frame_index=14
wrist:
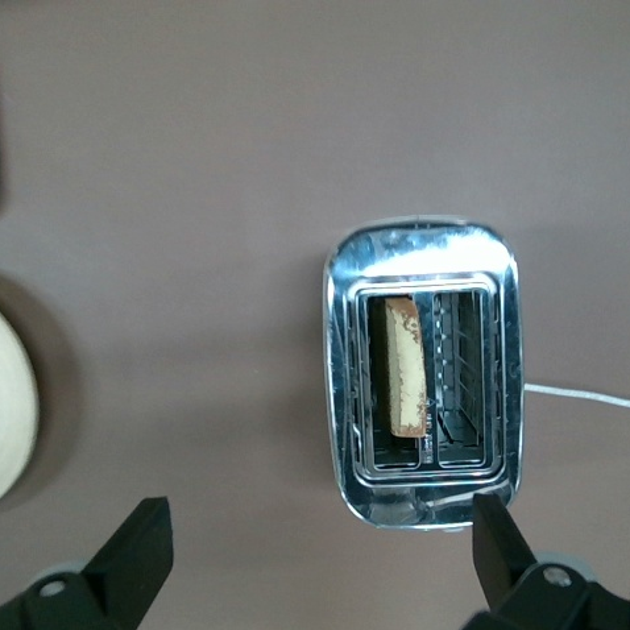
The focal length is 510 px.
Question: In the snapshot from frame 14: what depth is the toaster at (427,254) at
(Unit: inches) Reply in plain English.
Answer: The camera is 15.3 in from the toaster at (427,254).

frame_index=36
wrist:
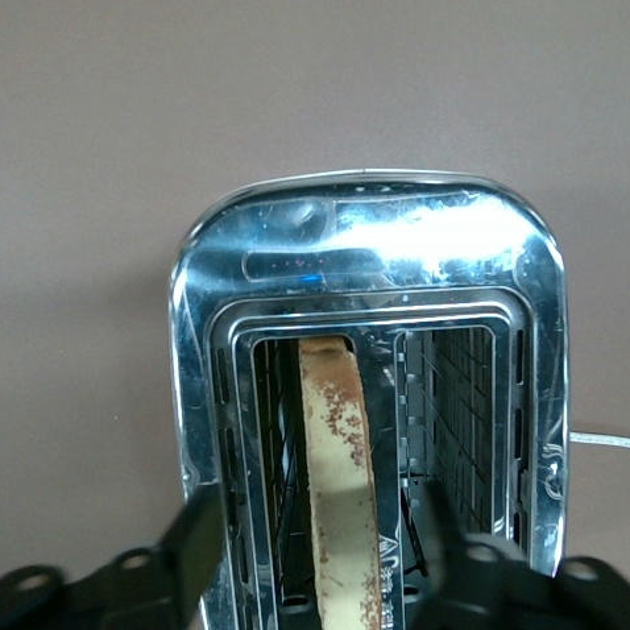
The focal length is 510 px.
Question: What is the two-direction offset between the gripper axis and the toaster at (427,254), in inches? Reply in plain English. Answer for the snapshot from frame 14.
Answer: 2.7 in right and 3.2 in up, roughly.

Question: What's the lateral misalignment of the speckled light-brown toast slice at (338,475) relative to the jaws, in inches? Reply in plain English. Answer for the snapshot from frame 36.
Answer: I'd say 0.2 in right.

